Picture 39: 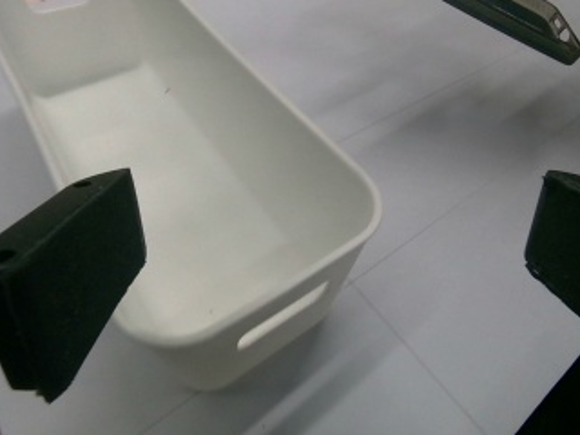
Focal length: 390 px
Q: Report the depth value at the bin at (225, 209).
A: 0.250 m
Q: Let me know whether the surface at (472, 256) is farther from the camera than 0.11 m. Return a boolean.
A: true
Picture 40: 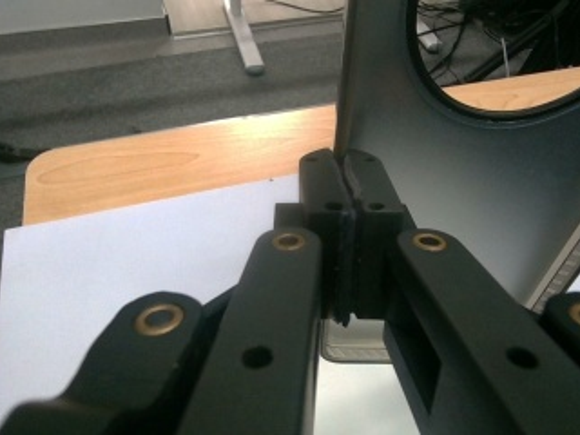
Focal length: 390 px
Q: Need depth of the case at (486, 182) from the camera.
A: 0.134 m
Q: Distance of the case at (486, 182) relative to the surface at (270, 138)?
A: 0.284 m
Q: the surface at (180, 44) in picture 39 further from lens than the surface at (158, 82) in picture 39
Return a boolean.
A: false
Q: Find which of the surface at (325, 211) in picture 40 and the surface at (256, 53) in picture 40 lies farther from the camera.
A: the surface at (256, 53) in picture 40
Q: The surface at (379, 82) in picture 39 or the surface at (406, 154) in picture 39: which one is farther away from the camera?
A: the surface at (379, 82) in picture 39
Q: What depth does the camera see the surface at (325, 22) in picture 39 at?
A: 0.392 m
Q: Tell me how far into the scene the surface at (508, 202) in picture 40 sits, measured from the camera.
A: 0.140 m
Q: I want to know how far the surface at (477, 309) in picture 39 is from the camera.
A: 0.222 m
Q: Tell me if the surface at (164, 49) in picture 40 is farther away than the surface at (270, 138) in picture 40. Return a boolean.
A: true
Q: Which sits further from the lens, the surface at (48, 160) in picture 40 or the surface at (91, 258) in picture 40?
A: the surface at (48, 160) in picture 40
